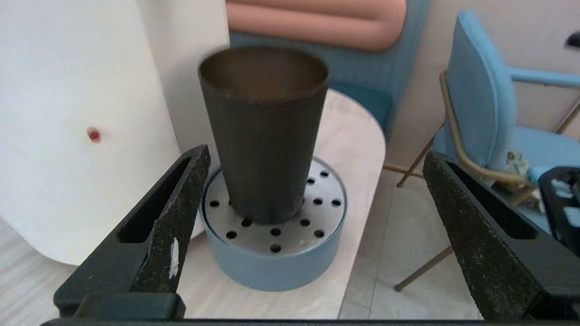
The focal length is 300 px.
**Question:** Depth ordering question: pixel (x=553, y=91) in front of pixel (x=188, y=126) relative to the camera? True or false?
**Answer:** false

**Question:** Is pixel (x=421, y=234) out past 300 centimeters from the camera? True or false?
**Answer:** false

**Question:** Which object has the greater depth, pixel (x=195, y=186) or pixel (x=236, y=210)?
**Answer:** pixel (x=236, y=210)

